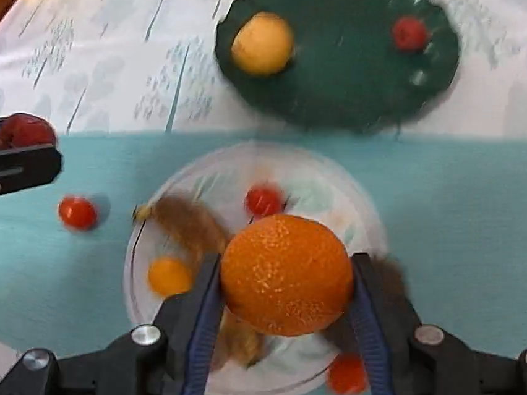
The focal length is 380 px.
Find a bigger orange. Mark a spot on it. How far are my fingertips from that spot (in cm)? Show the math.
Where the fingertips would meet: pixel (289, 268), depth: about 12.9 cm
Bigger orange: pixel (286, 276), depth: about 10.0 cm
Forward = object depth - fingertip depth = 10.0 - 12.9 = -2.9 cm
Right of the fingertips: about -0.1 cm
Down from the fingertips: about -0.6 cm
Straight-line distance = sqrt(forward^2 + right^2 + down^2) = sqrt((-2.9)^2 + (-0.1)^2 + (-0.6)^2) = 3.0 cm
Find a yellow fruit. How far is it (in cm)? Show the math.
Location: (261, 47)
Edge pixels: (241, 69), (287, 22)
Size in pixels = sqrt((287 - 241)^2 + (69 - 22)^2) = 66 px
Real size: about 6.0 cm
Distance = focal length * real size / size in pixels = 380 * 6.0 / 66 = 34.5 cm
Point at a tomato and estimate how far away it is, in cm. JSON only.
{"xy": [80, 214], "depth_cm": 28.2}
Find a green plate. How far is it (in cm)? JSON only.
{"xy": [347, 78], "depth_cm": 34.0}
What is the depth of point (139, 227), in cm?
29.7
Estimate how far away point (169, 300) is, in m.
0.093
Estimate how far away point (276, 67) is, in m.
0.330
